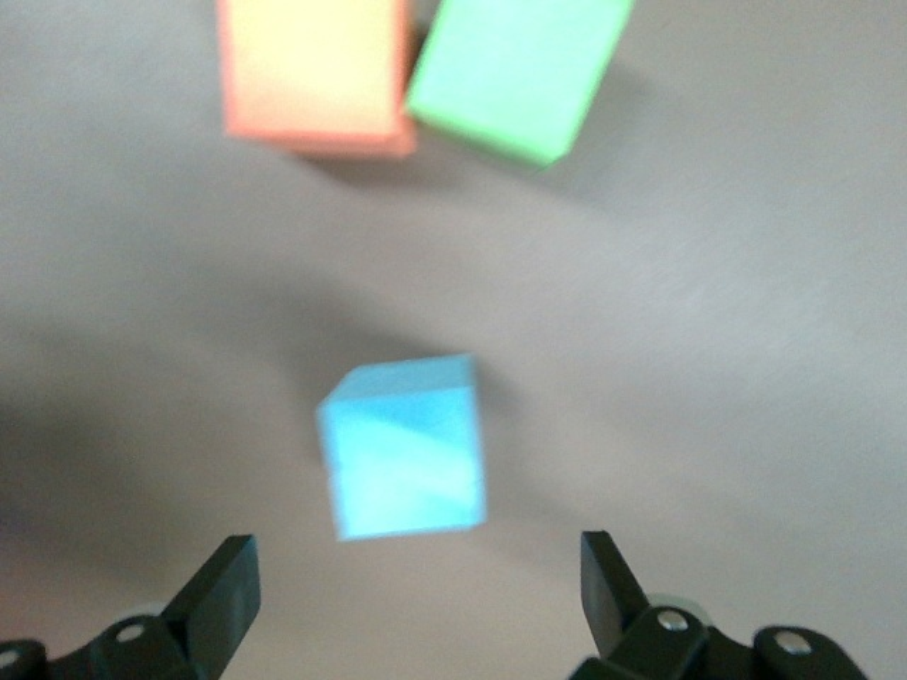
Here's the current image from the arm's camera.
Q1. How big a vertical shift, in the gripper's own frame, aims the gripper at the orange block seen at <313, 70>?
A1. 15.2 cm up.

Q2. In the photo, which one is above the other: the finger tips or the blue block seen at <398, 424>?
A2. The blue block seen at <398, 424>.

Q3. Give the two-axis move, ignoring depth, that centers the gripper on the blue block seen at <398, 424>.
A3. 1.0 cm left; 2.5 cm up.

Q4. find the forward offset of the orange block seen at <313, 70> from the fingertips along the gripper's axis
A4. ~4.9 cm.

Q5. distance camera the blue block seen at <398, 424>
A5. ~20.2 cm.

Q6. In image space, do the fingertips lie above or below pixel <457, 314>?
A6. Below.

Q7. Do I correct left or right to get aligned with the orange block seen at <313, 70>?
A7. Left.

